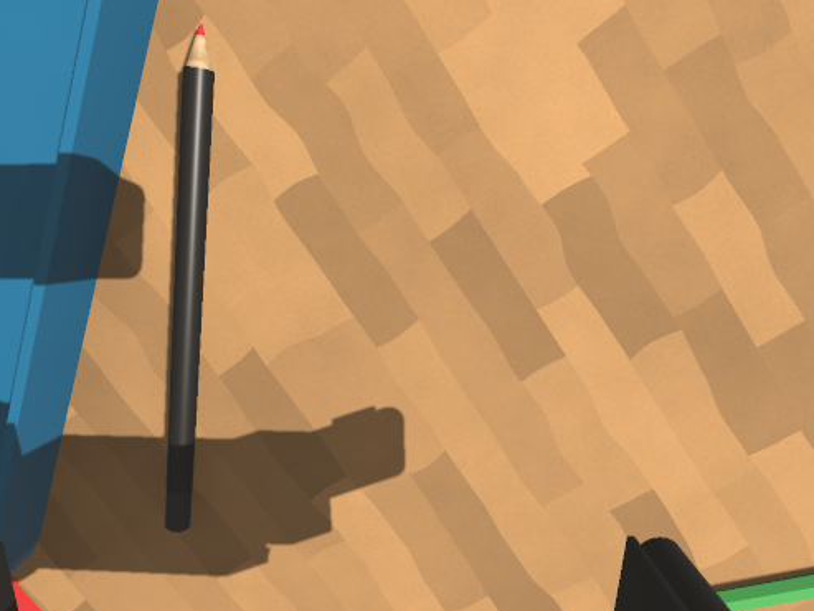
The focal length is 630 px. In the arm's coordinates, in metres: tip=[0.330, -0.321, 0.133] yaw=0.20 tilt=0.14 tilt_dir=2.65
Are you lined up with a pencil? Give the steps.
Pencil: at (808, 587)
Where the gripper would land: (364, 418)
Gap right in the picture ≈ 0.128 m
Gap up in the picture ≈ -0.045 m
Picture right, in the arm's axes = (cos(yaw), sin(yaw)) = (cos(0.20), sin(0.20)) = (0.980, 0.199)
Picture up, in the arm's axes = (-sin(yaw), cos(yaw)) = (-0.199, 0.980)
Move = gap right × picture right + gap up × picture up = 0.128 × (0.980, 0.199) + (-0.045) × (-0.199, 0.980) = (0.134, -0.019) m
Goal = tip + move = (0.330, -0.321) + (0.134, -0.019) = (0.464, -0.340) m
Length of the move = √(0.134² + (-0.019)²) = 0.135 m
Lined up (within 0.02 m)? 0.135 ≥ 0.02, so no
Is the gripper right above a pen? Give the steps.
Pen: at (189, 279)
Where the gripper would land: (364, 418)
Gap right in the picture ≈ -0.047 m
Gap up in the picture ≈ 0.040 m
Picture right, in the arm's axes = (cos(yaw), sin(yaw)) = (cos(0.20), sin(0.20)) = (0.980, 0.199)
Picture up, in the arm's axes = (-sin(yaw), cos(yaw)) = (-0.199, 0.980)
Move = gap right × picture right + gap up × picture up = -0.047 × (0.980, 0.199) + 0.040 × (-0.199, 0.980) = (-0.054, 0.030) m
Goal = tip + move = (0.330, -0.321) + (-0.054, 0.030) = (0.276, -0.291) m
Length of the move = √((-0.054)² + 0.030²) = 0.062 m
Lined up (within 0.02 m)? 0.062 ≥ 0.02, so no
